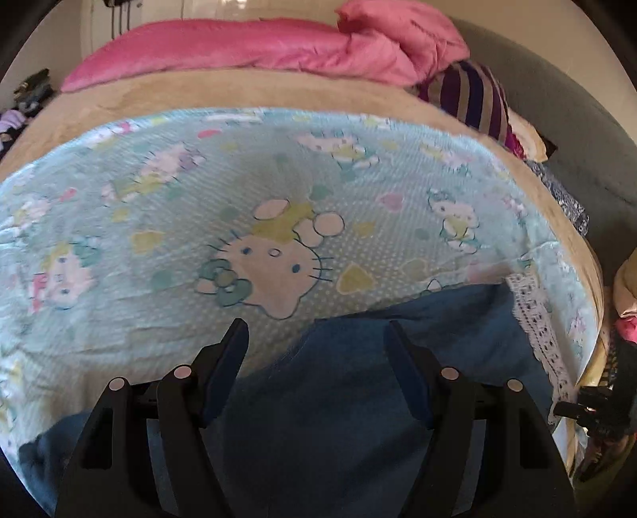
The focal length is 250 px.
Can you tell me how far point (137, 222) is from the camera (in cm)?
18.6

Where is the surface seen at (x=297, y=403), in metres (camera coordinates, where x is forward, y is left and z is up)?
(0.132, 0.012, -0.086)

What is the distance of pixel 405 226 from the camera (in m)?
0.247

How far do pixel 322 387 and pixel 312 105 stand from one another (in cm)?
44.4

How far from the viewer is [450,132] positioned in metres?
0.508

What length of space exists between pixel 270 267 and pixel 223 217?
6.8 centimetres

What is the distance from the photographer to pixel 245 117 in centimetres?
31.6

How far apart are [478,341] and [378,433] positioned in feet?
0.394

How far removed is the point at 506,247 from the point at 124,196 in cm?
49.7

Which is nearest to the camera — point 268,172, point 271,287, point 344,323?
point 344,323

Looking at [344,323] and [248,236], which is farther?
[248,236]

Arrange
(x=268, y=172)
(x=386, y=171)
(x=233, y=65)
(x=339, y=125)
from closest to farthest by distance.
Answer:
1. (x=268, y=172)
2. (x=386, y=171)
3. (x=339, y=125)
4. (x=233, y=65)

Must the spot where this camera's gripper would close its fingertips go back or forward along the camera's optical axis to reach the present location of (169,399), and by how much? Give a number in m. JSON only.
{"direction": "back", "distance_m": 0.074}

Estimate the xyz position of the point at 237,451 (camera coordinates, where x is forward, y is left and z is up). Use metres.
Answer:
(0.108, 0.047, -0.113)

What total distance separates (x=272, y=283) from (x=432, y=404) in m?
0.144

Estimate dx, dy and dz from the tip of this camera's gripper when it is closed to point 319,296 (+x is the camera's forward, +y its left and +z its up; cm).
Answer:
(5.4, -0.3, 0.9)

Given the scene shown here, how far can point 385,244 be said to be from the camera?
226mm

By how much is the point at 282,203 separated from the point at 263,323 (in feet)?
0.392

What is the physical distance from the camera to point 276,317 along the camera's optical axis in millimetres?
170

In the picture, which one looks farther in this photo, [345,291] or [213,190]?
[213,190]

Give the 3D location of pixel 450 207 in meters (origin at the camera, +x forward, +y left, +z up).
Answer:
(0.288, -0.180, 0.073)

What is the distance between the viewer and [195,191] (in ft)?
0.721

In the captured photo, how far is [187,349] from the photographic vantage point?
0.143 metres

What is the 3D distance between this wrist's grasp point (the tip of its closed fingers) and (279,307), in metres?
0.051

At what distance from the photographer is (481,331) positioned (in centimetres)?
17.8

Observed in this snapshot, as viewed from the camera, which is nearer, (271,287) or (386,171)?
(271,287)

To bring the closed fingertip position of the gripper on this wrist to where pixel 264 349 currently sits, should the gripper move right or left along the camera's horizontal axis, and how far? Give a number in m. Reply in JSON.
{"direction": "left", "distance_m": 0.034}
